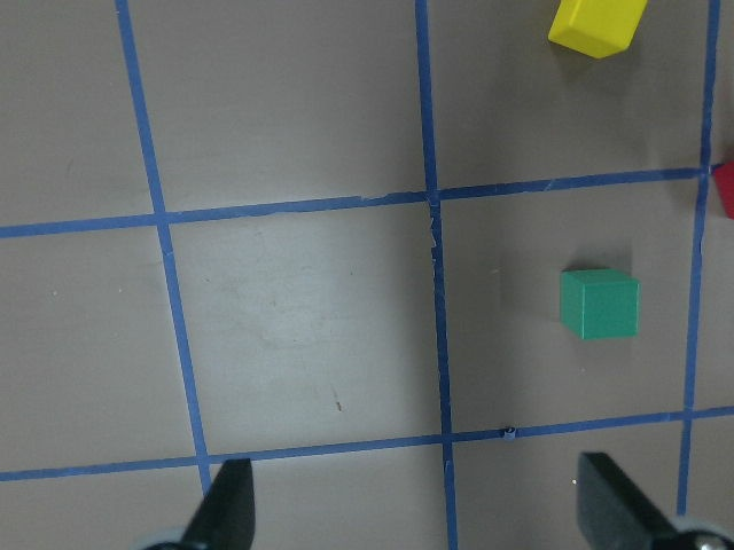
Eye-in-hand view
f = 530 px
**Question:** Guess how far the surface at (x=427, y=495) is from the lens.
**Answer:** About 54.1 cm.

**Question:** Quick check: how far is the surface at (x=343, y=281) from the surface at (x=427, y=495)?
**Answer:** 24.1 cm or so.

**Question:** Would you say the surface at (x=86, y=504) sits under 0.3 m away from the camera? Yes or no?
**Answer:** No.

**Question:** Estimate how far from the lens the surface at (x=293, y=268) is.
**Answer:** Maybe 48.2 cm.

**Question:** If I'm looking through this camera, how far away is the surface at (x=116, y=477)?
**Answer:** Approximately 52.6 cm.

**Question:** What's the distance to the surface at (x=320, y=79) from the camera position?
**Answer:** Looks like 44.5 cm.

